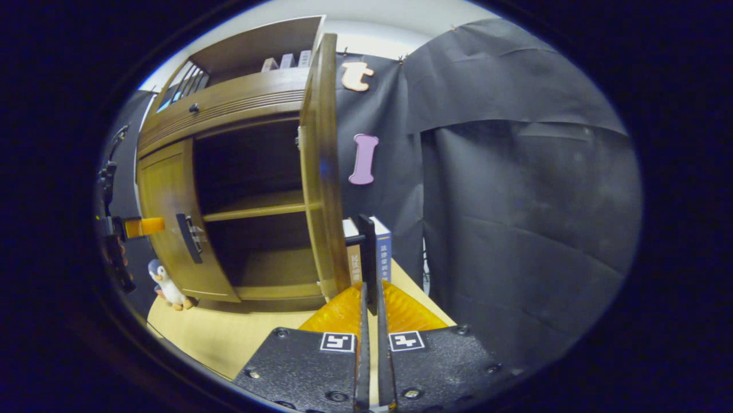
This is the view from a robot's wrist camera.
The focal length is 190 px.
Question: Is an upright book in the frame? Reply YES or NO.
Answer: YES

